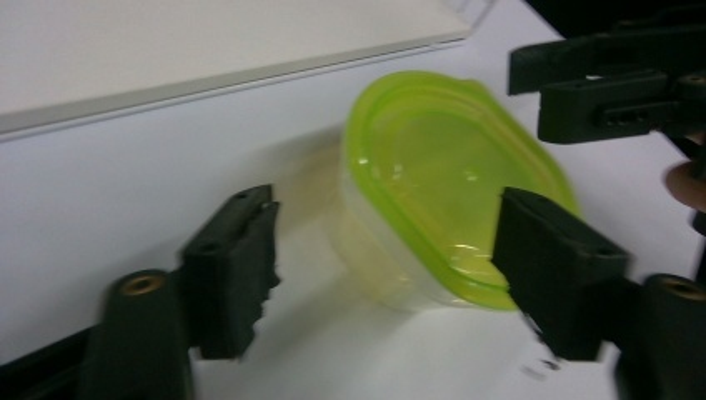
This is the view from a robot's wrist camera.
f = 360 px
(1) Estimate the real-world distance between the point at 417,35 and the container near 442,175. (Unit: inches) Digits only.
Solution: 7.1
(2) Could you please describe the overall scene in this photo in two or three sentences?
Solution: A clear plastic container with a translucent lime-green lid sits on a white surface. Black gripper jaws reach in from the lower left and the right, and another dark mechanical part comes in from the upper right. A pale flat panel or board runs along the upper left.
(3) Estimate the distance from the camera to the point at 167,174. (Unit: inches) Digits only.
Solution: 6.1
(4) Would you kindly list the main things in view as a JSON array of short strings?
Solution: ["plastic container with green lid", "black gripper jaws", "dark mechanical part at the upper right", "white surface", "pale flat panel"]
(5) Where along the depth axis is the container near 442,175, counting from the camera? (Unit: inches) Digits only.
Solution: 5.6
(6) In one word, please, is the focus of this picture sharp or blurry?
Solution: Blurry
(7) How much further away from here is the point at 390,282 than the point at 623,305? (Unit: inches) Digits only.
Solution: 3.8
